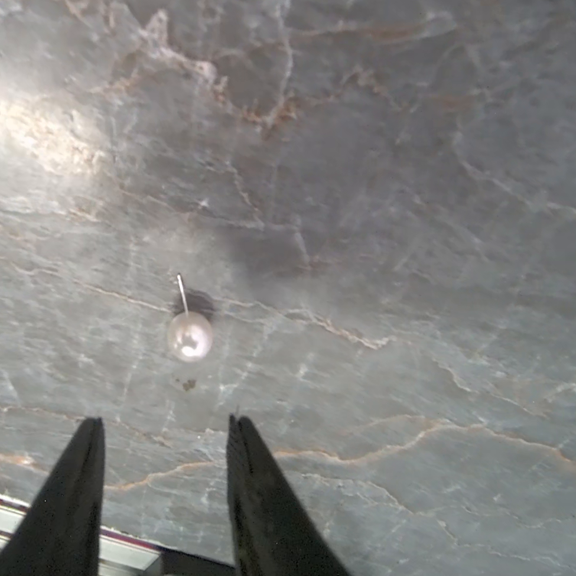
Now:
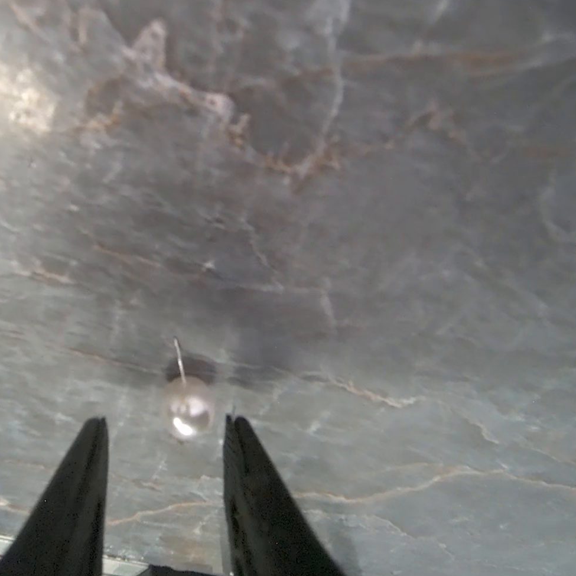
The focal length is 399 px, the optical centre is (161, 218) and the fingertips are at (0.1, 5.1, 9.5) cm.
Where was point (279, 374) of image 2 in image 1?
[267, 312]
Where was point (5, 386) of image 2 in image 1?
[39, 325]
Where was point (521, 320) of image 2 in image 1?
[462, 255]
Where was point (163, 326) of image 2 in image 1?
[169, 263]
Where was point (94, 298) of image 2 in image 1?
[114, 235]
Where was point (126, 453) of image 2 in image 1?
[138, 401]
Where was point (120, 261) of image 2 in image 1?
[135, 200]
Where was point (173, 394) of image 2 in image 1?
[178, 334]
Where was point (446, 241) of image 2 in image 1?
[387, 180]
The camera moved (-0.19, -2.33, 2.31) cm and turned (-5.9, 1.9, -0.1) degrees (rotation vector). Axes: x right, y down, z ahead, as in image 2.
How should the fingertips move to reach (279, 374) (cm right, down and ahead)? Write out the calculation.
Same point in image 1: (267, 312)
Lens distortion: small
Corrected for the turn = (267, 312) rotated by (5.9, -1.9, 0.1) degrees = (251, 269)
Parallax in y = 269 - 374 = -105 px
Pixels from centre = 269 - 218 = 51 px
Depth = (focal length · move down - pixels from centre · move ahead) / parallax = (399 · (-2.33) - 51 · 2.31) / (-105) = (-929.67 - 117.81) / (-105) = -1047.48 / (-105) = 10.0 cm
Right of the camera ≈ 3.0 cm
Down from the camera ≈ 3.7 cm
Offset = (right, down, depth) - fingertips = (3.0, 3.7, 10.0) - (0.1, 5.1, 9.5) = (2.9, -1.4, 0.5) cm
Would the fingertips close on that exact spot? maybe
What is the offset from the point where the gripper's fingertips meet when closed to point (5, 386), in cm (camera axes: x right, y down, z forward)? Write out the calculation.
Same point in image 1: (39, 325)
Lens distortion: small
Corrected for the turn = (39, 325) rotated by (5.9, -1.9, 0.1) degrees = (27, 283)
Parallax in y = 283 - 386 = -103 px
Pixels from centre = 283 - 218 = 65 px
Depth = (focal length · move down - pixels from centre · move ahead) / parallax = (399 · (-2.33) - 65 · 2.31) / (-103) = (-929.67 - 150.15) / (-103) = -1079.82 / (-103) = 10.5 cm
Right of the camera ≈ -4.1 cm
Down from the camera ≈ 4.1 cm
Offset = (right, down, depth) - fingertips = (-4.1, 4.1, 10.5) - (0.1, 5.1, 9.5) = (-4.2, -1.0, 1.0) cm
Would the fingertips close on that exact spot? maybe
